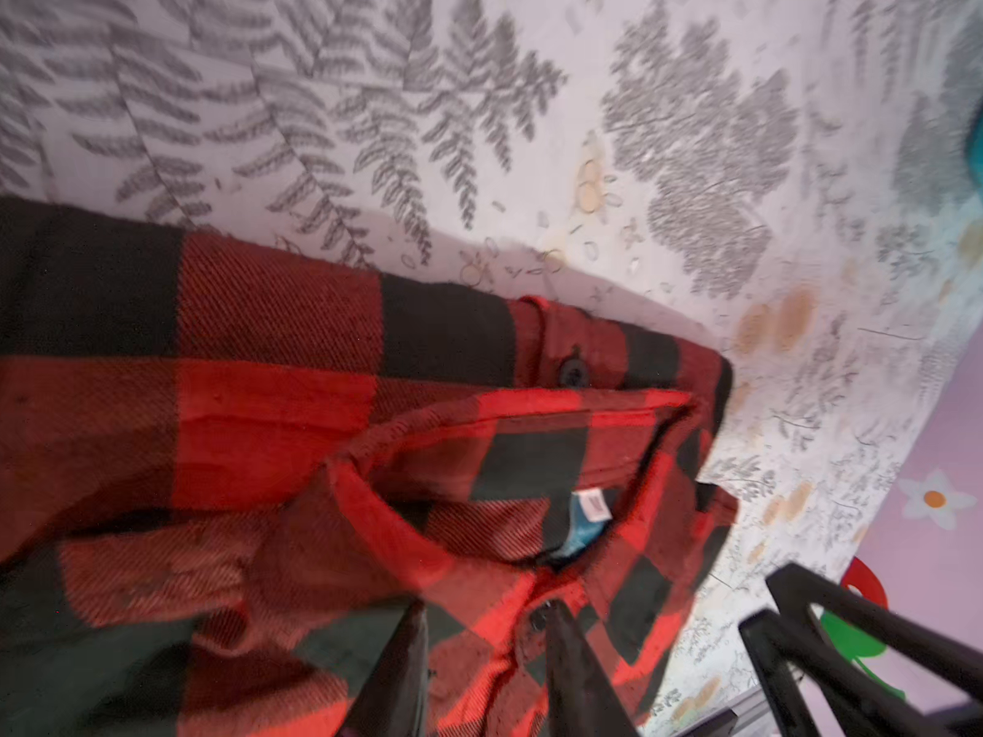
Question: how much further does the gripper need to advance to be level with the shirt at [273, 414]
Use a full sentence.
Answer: The axial distance from the jaws to the shirt at [273, 414] is 1.0 inches.

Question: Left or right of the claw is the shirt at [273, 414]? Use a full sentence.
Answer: To reach the shirt at [273, 414], the hand has to go left.

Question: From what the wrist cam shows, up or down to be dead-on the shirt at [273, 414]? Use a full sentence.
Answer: For pointing at the shirt at [273, 414], the required shift in the wrist image is up.

